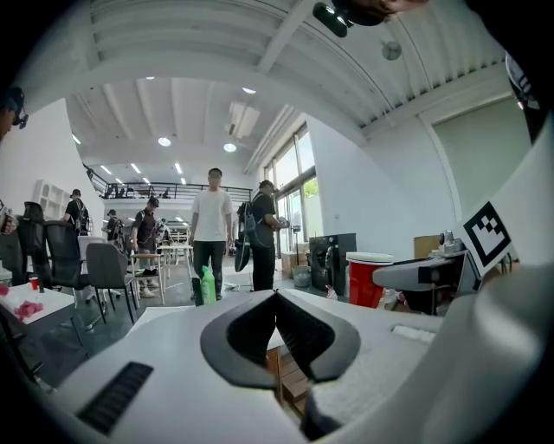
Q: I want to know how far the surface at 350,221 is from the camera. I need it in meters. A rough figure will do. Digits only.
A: 2.2
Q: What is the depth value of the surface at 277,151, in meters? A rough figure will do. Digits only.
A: 5.0
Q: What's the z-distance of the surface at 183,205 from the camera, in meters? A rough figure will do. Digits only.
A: 5.1
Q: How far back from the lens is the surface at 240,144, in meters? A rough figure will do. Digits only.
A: 5.3
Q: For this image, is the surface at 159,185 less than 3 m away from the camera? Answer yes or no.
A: no
